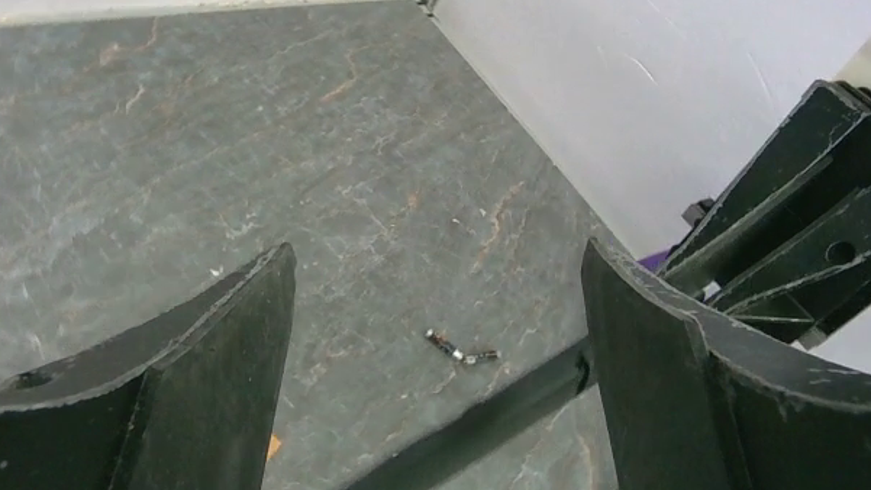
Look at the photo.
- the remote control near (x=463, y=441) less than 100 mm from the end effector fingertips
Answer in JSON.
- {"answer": true}
